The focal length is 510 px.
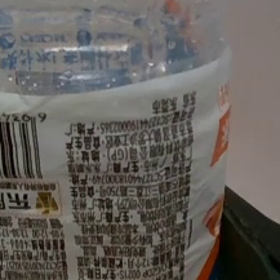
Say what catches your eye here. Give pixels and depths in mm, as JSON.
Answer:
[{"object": "white printed label", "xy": [68, 237], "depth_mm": 85}]

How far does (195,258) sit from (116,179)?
2.7cm

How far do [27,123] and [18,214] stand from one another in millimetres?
17

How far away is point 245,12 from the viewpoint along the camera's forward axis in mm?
414

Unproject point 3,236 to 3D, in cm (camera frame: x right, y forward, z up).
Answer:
(-2.3, 8.5, -1.6)

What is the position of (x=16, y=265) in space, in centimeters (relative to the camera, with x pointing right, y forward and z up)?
(-2.2, 8.8, -2.2)

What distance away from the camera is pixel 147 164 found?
0.081 m

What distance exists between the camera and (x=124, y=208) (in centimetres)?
8.4

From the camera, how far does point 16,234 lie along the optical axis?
0.278 feet

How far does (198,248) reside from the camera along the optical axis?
0.097 m

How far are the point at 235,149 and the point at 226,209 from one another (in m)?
0.407

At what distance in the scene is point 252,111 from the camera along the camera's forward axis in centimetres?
46.4

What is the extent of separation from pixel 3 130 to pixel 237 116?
0.425 meters

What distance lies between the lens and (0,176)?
8.0cm

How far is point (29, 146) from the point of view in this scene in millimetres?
77
